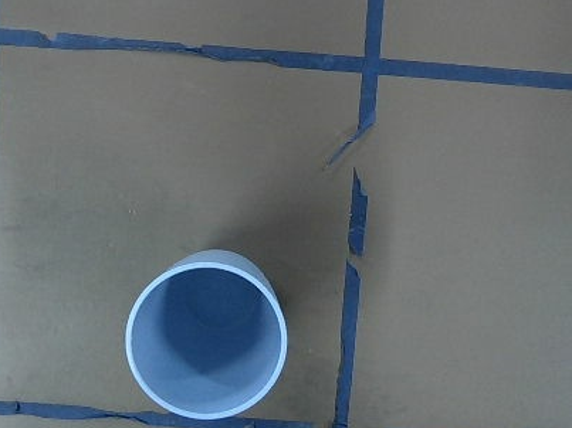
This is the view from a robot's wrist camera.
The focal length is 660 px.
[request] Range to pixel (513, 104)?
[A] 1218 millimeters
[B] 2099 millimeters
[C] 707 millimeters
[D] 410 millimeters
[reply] [D]
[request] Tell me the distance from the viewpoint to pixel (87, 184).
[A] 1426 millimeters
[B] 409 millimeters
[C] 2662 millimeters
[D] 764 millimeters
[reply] [B]
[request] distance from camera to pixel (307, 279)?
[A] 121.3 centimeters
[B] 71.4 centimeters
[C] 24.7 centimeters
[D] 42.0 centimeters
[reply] [D]
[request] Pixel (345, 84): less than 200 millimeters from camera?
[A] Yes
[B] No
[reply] [B]
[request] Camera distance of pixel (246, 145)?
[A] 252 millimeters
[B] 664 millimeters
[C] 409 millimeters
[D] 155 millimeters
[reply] [C]
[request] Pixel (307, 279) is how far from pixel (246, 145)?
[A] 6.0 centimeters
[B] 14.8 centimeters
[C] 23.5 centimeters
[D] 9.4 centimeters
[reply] [D]
